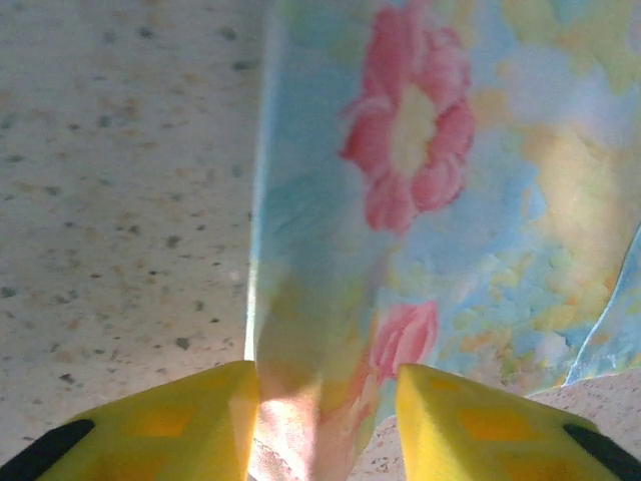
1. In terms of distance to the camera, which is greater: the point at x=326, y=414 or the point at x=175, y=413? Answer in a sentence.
Checking the point at x=326, y=414 against the point at x=175, y=413, the farther from the camera turns out to be the point at x=326, y=414.
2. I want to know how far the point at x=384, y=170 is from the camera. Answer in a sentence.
The distance between the lens and the point at x=384, y=170 is 9.1 cm.
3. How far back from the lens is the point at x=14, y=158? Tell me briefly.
The depth of the point at x=14, y=158 is 7.1 cm.
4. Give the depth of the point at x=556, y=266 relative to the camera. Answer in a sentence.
The point at x=556, y=266 lies at roughly 12.8 cm from the camera.
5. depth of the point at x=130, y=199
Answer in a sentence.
Relative to the camera, the point at x=130, y=199 sits at a depth of 8.0 cm.
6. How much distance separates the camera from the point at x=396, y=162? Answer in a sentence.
The distance between the lens and the point at x=396, y=162 is 9.2 cm.
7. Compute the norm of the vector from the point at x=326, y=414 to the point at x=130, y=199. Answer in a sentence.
The point at x=326, y=414 and the point at x=130, y=199 are 7.7 cm apart.
